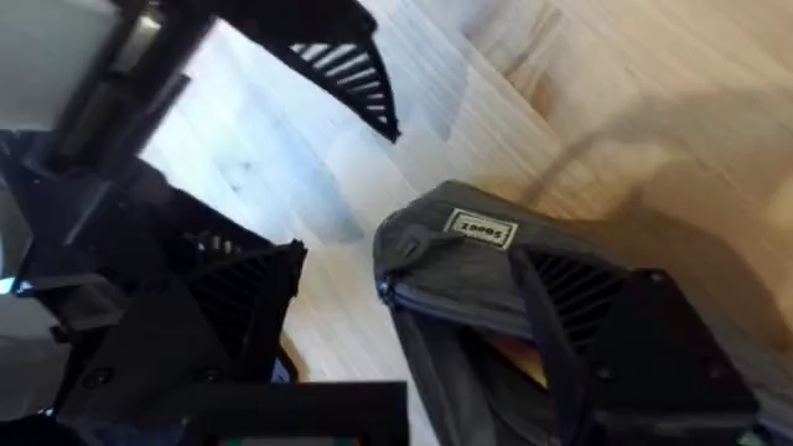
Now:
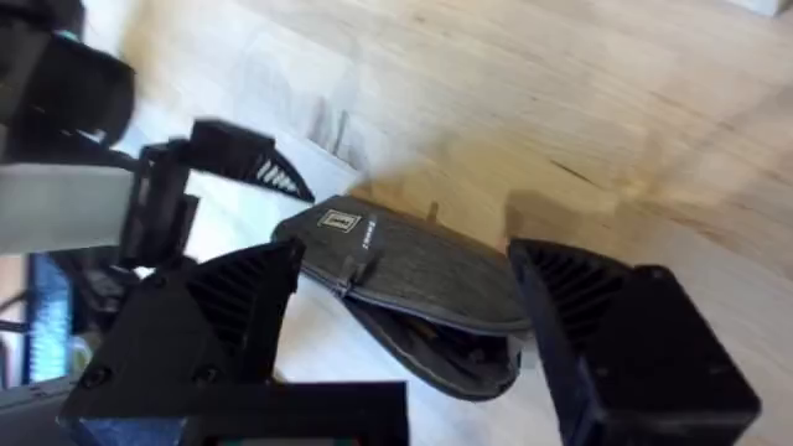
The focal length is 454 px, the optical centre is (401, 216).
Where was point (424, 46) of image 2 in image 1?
out of view
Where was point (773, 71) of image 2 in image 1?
out of view
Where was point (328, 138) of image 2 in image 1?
[503, 43]
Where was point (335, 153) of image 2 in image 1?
[506, 71]
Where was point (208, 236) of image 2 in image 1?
[219, 117]
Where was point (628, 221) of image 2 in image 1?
out of view
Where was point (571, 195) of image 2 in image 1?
out of view
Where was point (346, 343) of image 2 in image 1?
hidden
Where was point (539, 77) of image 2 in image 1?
out of view
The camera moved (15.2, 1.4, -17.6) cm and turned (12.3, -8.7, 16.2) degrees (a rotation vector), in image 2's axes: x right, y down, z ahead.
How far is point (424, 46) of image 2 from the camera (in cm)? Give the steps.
Same point in image 1: out of view, so can't triangulate
Depth ≈ 38.0 cm
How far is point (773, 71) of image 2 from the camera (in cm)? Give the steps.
Same point in image 1: out of view, so can't triangulate
Depth ≈ 26.1 cm
